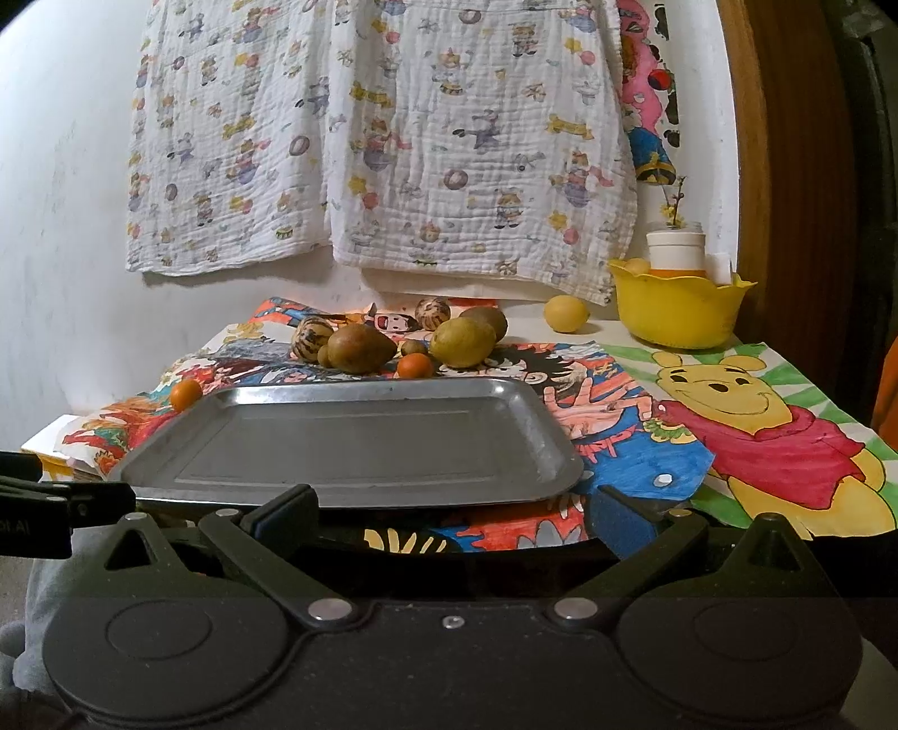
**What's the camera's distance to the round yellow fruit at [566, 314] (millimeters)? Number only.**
566

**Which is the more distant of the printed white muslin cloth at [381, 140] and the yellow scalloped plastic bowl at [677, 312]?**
printed white muslin cloth

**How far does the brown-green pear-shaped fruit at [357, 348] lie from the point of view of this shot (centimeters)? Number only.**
41.9

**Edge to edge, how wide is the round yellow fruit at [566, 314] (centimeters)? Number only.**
6.7

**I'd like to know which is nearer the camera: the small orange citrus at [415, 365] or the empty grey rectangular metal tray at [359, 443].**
empty grey rectangular metal tray

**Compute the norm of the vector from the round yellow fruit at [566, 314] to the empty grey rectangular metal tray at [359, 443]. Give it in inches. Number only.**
14.8

